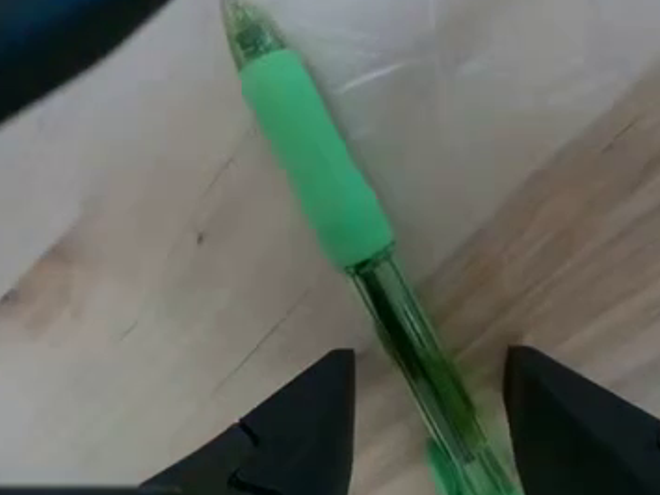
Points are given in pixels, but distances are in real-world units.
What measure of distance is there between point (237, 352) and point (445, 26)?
68 millimetres

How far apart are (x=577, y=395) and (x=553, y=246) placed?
0.096 ft

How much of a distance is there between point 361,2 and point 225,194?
0.126ft

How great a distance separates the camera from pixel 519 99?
95 mm

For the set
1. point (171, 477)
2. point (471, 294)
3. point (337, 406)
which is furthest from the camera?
point (471, 294)

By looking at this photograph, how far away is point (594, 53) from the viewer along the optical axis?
0.092 m

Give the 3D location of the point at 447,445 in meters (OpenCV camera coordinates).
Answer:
(0.022, 0.037, 0.109)

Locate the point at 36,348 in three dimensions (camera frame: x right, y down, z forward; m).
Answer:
(-0.056, 0.020, 0.120)

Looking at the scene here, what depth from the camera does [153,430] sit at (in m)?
0.121

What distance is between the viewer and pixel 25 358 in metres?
0.120

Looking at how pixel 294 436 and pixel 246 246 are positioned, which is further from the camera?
pixel 246 246

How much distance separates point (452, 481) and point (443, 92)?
70 mm

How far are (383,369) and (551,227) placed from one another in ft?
0.129

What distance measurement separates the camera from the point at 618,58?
0.300 ft

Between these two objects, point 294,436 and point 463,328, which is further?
point 463,328

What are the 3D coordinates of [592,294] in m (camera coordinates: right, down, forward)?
(0.046, 0.008, 0.102)

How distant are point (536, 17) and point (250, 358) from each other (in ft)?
0.251

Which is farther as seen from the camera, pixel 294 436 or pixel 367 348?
pixel 367 348

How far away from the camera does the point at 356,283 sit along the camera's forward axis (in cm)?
10.5

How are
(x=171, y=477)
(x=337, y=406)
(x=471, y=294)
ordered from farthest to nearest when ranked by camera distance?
(x=471, y=294) → (x=337, y=406) → (x=171, y=477)

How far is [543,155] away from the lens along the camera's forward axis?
0.097 metres

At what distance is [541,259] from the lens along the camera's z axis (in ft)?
0.332

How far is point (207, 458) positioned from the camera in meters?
0.066
